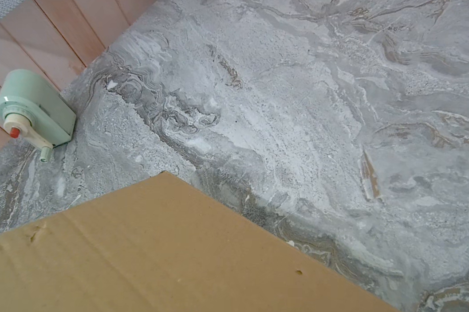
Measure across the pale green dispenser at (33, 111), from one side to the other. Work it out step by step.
True size ~ 8.2 cm
Opposite edges: (10, 135), (55, 90)
Size in the image = sqrt((55 - 10)**2 + (135 - 90)**2) = 64 px
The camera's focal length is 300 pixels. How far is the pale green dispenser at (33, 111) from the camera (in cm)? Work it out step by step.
Depth = focal length * true size / size in the image = 300 * 8.2 / 64 = 38.4 cm
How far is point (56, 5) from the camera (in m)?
0.528
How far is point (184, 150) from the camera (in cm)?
35.3
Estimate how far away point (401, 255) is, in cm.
22.8
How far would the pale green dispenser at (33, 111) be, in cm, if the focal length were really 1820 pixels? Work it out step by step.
Depth = focal length * true size / size in the image = 1820 * 8.2 / 64 = 233.2 cm
